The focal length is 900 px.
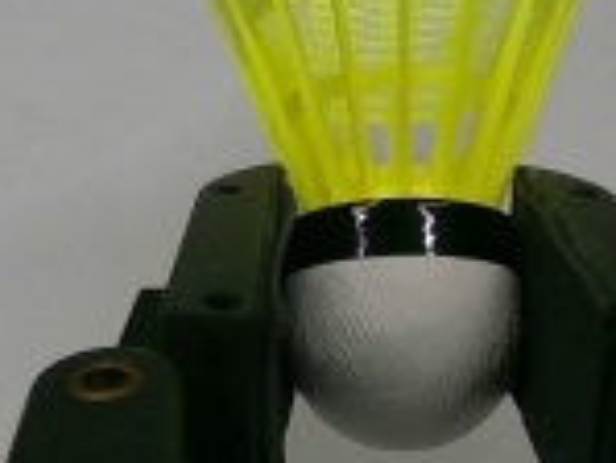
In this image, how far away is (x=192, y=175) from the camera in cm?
19.8

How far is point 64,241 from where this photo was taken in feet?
0.61

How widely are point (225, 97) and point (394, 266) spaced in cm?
13.9

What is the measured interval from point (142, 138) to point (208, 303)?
13.5 centimetres

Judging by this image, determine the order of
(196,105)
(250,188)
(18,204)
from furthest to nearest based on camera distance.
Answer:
1. (196,105)
2. (18,204)
3. (250,188)

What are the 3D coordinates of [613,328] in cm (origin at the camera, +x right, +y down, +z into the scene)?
(2.5, 0.8, 7.1)

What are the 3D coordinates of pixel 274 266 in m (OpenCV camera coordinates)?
(-0.003, 0.003, 0.085)

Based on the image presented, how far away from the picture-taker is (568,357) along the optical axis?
80 millimetres

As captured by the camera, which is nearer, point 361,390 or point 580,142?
point 361,390

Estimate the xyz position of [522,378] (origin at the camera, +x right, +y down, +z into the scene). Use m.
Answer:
(0.022, 0.015, 0.092)

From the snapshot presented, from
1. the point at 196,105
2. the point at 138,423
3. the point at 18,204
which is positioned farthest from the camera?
the point at 196,105

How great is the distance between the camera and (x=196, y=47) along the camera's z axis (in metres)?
0.23

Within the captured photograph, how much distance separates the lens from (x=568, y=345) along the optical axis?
80 mm

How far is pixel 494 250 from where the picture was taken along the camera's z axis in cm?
8.7

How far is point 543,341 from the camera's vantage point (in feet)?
0.28

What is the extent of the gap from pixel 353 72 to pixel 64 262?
0.373 feet

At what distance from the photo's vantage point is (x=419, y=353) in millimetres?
83

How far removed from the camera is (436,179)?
0.09 m

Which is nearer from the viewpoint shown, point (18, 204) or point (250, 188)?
point (250, 188)

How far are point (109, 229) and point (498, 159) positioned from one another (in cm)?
11.5

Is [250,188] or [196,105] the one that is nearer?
[250,188]

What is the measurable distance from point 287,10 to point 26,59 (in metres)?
0.15
